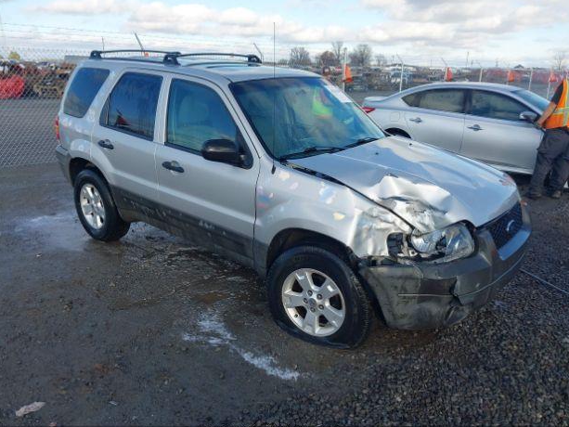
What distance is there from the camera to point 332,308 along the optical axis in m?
3.38

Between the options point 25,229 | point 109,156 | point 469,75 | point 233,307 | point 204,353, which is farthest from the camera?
point 469,75

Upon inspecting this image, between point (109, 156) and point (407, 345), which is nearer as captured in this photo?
point (407, 345)

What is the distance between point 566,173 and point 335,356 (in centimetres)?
548

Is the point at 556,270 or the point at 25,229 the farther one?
the point at 25,229

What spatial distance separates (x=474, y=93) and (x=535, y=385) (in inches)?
228

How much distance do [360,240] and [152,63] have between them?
2821 mm

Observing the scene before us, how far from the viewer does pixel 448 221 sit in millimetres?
3124

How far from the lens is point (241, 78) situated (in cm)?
403

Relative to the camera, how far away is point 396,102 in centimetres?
857

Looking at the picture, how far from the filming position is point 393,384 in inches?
122

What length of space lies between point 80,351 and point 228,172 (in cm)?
166

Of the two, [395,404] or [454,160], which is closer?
[395,404]

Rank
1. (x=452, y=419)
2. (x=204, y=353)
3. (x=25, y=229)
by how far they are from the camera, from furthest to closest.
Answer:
(x=25, y=229) > (x=204, y=353) > (x=452, y=419)

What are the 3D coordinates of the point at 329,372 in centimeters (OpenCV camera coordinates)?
(29, 104, 322)

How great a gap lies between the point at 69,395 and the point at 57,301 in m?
1.36

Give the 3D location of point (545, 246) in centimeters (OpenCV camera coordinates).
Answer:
(281, 36, 536)

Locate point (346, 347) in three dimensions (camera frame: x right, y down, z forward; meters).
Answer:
(0.42, 0.92, 3.38)

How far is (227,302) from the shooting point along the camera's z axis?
4160 mm

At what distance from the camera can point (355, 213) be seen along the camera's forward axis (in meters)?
3.12

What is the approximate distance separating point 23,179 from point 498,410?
8.08m

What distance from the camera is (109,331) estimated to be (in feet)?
12.1

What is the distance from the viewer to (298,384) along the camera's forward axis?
3.10 m
